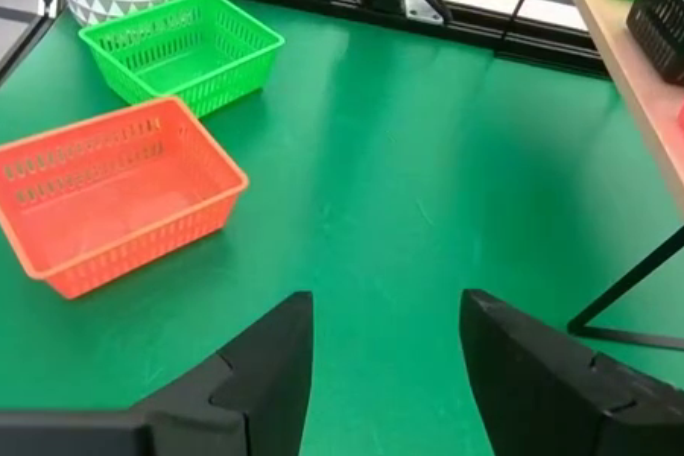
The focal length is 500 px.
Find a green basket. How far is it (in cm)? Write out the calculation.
Pixel: (189, 47)
Opposite edges: (108, 83), (271, 30)
Size in pixels = √((271 - 108)² + (83 - 30)²) = 171 px
Real size ≈ 15.9 cm
Depth = focal length × real size / size in pixels = 500 × 15.9 / 171 = 46.5 cm
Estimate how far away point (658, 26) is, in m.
0.382
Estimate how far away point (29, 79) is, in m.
0.455
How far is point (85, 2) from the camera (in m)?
0.480
